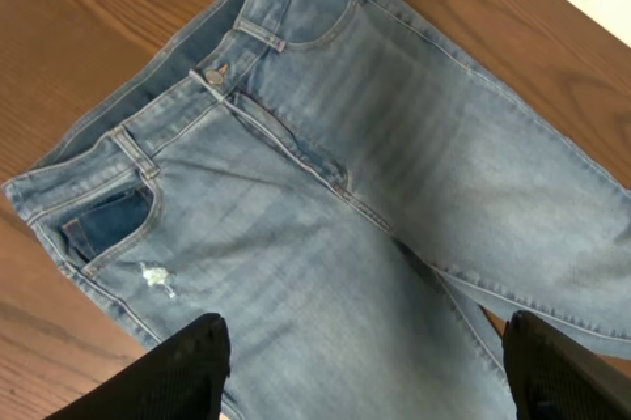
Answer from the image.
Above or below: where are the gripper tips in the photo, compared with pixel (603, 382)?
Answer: Above.
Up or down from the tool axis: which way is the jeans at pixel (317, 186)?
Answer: Down.
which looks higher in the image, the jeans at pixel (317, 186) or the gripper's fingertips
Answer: The jeans at pixel (317, 186).
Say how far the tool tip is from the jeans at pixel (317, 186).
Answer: 32.9 cm.
